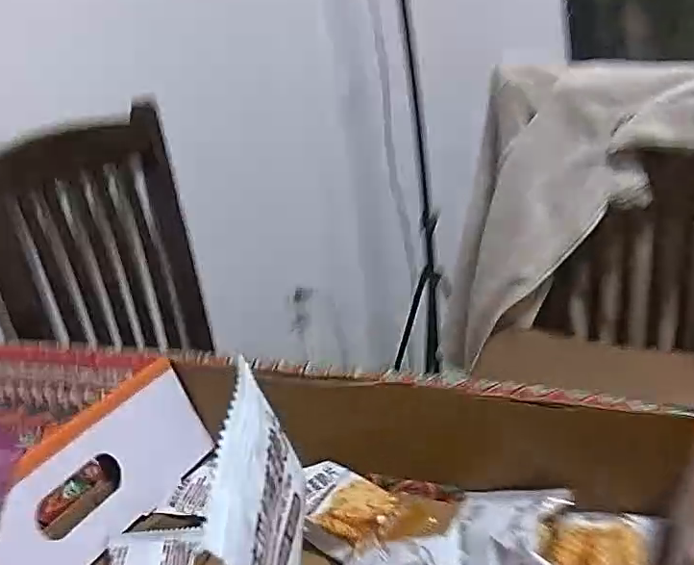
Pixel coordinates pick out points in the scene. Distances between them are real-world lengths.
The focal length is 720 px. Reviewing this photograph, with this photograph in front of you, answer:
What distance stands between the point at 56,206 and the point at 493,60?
111.6 centimetres

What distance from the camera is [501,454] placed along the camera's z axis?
1.194 feet

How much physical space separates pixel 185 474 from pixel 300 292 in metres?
1.244

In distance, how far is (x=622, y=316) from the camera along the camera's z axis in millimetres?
1104

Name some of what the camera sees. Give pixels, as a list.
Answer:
- thin white packet (262, 527)

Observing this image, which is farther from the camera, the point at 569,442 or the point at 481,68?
the point at 481,68

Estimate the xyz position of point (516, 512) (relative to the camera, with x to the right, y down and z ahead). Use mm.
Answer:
(87, 111, 339)

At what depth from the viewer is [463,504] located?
366 mm

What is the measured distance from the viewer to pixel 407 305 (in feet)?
6.364

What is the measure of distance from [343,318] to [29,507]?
1.547 m

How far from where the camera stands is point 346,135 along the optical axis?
1.865 meters

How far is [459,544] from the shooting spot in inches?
13.05

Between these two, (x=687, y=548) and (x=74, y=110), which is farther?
(x=74, y=110)

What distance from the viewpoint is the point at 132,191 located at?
3.589 ft

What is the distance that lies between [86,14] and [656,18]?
139.8 centimetres

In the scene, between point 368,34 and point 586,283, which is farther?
point 368,34

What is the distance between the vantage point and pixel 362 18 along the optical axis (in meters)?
1.755

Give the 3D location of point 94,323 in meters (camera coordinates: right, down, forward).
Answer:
(-0.367, 0.052, 1.000)
